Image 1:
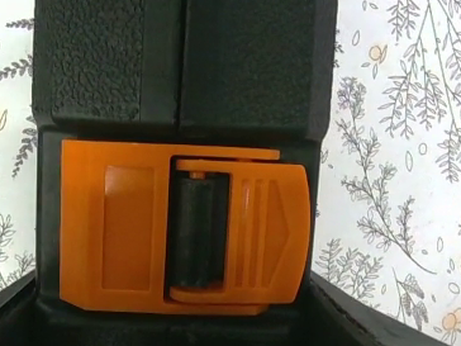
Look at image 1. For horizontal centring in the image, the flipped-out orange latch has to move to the right.
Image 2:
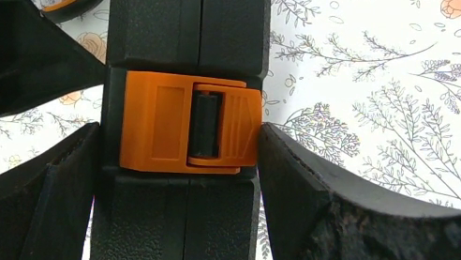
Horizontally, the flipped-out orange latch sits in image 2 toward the left.
